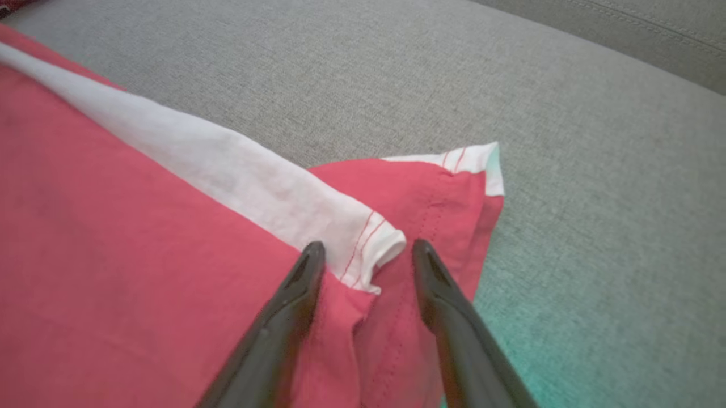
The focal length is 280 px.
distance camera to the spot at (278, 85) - 16cm
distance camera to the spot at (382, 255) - 10cm
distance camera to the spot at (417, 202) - 11cm
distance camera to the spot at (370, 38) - 17cm
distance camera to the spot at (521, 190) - 12cm
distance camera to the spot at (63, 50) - 20cm
